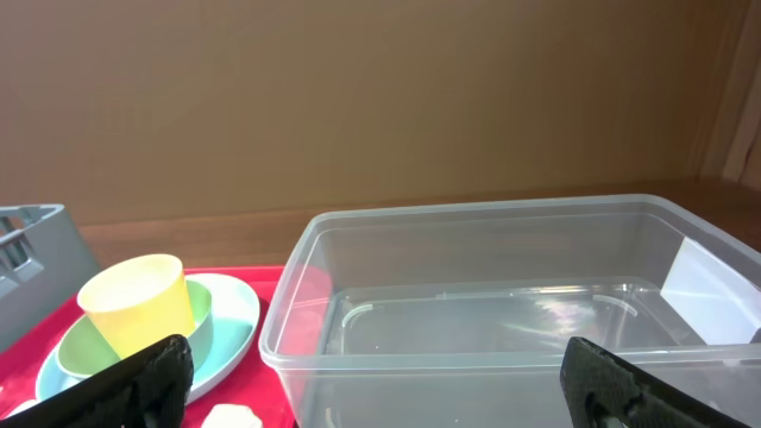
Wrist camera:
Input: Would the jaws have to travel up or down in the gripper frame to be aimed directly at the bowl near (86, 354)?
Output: You'd move down.
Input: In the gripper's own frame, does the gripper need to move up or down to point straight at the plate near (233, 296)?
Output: You'd move down.
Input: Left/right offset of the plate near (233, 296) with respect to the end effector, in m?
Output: Should be 0.150 metres to the left.
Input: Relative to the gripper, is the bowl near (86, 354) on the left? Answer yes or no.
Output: yes
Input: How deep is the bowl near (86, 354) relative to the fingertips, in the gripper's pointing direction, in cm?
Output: It's 15.6 centimetres.
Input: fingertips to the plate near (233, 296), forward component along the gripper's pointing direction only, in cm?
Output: Around 25.3 centimetres forward.
